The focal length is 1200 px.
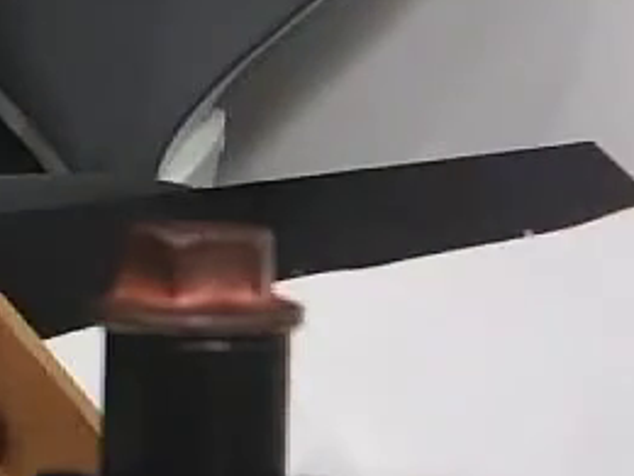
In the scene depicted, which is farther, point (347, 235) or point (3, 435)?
point (347, 235)

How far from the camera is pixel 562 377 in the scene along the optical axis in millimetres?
553

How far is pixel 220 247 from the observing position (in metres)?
0.115

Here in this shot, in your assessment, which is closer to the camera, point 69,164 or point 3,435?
point 3,435

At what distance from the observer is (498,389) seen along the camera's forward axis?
523 mm

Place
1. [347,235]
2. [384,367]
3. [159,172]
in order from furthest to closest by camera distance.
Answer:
[159,172] > [347,235] > [384,367]

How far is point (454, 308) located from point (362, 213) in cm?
6.4

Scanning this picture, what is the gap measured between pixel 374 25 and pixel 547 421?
1.453ft

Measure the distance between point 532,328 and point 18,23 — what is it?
0.482 metres

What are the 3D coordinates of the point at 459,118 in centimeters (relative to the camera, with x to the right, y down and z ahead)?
(9.8, -8.4, 86.0)

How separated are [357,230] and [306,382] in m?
0.119

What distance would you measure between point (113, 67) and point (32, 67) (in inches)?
3.42

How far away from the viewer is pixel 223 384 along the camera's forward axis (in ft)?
0.353

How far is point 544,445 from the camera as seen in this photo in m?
0.508

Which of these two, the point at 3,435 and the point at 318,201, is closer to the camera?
the point at 3,435

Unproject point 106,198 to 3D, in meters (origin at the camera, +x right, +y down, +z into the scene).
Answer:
(-0.087, -0.016, 0.494)

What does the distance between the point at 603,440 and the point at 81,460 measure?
0.885 ft

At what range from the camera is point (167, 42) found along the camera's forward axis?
79.2 centimetres

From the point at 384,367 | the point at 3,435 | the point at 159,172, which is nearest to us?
the point at 3,435

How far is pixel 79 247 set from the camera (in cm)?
45.9

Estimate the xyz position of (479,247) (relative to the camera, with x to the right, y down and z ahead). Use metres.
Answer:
(0.079, 0.005, 0.605)

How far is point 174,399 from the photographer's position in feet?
0.351

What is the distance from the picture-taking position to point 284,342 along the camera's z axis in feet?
0.373
